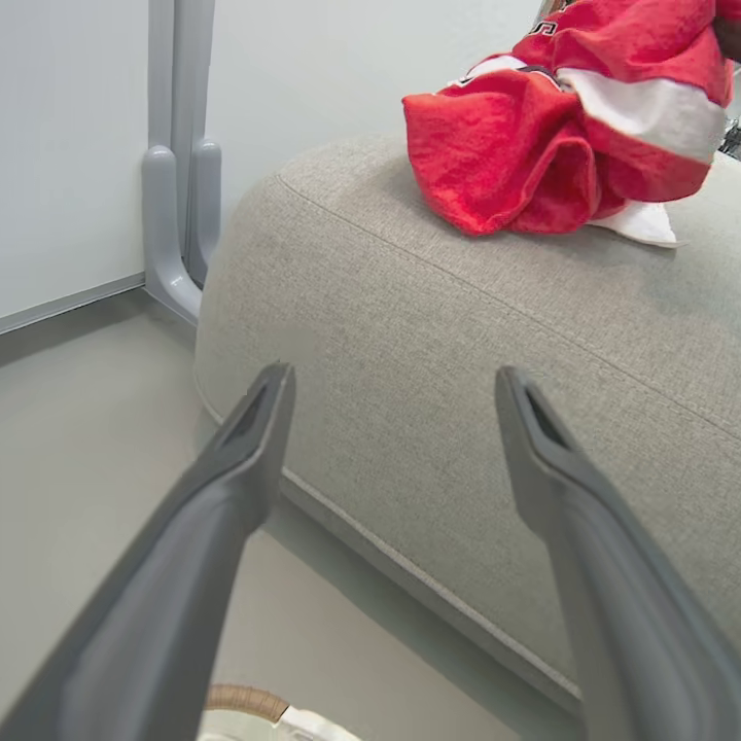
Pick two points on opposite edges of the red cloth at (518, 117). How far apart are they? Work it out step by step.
Actual span: about 18.2 cm
Edge pixels: (407, 120), (724, 112)
Apparent span = sqrt((724 - 407)^2 + (120 - 112)^2) = 317 px
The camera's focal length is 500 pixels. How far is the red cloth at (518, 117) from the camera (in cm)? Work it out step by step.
Depth = focal length * actual span / apparent span = 500 * 18.2 / 317 = 28.7 cm
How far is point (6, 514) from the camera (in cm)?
46.3
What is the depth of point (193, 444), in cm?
57.8
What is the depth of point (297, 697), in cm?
41.9
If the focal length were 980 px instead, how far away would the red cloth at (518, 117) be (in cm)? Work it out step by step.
Depth = focal length * actual span / apparent span = 980 * 18.2 / 317 = 56.3 cm
